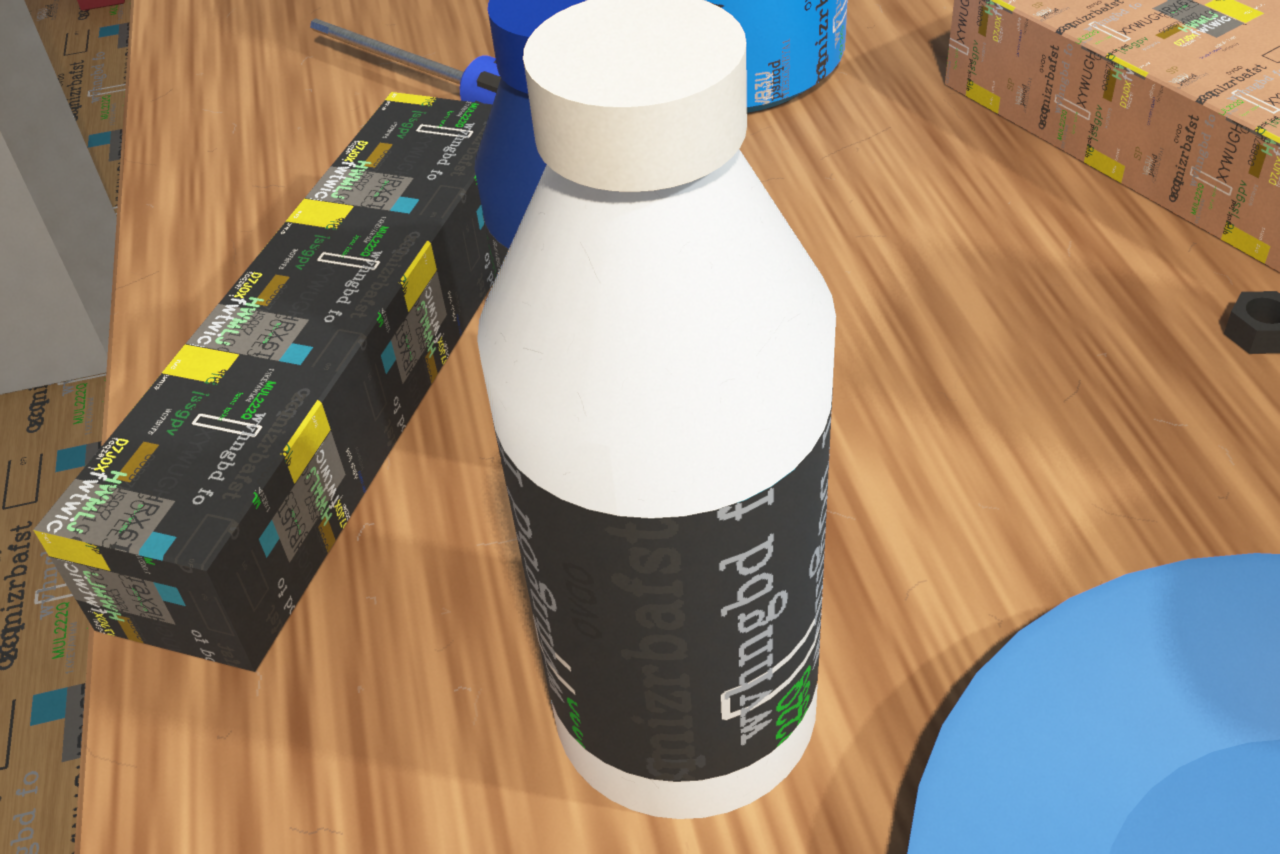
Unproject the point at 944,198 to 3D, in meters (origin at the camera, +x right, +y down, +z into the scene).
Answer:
(0.094, -0.071, 0.412)

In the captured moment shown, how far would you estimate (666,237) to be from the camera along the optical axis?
0.602 feet

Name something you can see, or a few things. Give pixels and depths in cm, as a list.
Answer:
- bottle (663, 414): 19.2 cm
- nut (1256, 322): 35.1 cm

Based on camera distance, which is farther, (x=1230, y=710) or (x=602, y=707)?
(x=1230, y=710)

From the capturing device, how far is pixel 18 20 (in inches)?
65.75

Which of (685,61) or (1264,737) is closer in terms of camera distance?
(685,61)

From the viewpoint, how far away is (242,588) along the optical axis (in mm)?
292

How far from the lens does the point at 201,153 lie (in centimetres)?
45.9

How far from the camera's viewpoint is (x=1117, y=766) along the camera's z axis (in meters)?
0.265

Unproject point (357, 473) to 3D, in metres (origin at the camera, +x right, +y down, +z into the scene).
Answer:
(-0.071, 0.012, 0.334)

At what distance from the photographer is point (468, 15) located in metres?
0.515

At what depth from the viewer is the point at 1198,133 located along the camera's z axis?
37.8 cm

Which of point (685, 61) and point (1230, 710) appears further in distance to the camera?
point (1230, 710)

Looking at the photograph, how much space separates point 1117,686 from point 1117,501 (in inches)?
2.52

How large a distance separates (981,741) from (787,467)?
3.45 inches

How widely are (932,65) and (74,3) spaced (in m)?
2.460

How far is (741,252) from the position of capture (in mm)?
189

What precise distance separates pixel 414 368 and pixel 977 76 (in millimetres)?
218
